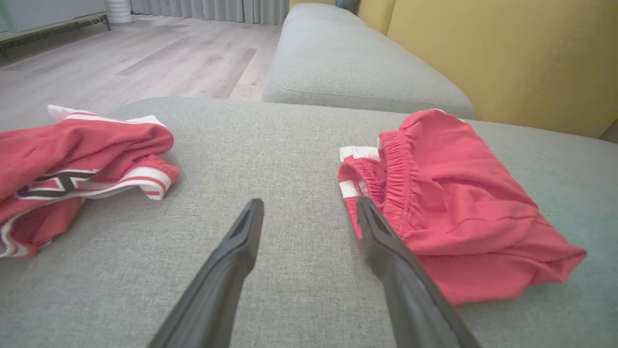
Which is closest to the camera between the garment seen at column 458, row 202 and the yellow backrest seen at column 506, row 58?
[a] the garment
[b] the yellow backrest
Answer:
a
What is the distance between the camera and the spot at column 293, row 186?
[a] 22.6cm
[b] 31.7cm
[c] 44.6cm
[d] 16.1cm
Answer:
a
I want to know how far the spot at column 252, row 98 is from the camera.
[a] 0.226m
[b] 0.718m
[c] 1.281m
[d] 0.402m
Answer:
c
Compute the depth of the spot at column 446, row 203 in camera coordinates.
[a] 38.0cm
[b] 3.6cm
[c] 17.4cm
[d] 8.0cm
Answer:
c
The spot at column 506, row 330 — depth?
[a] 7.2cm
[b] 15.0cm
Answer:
b
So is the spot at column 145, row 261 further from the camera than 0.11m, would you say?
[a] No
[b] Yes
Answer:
b
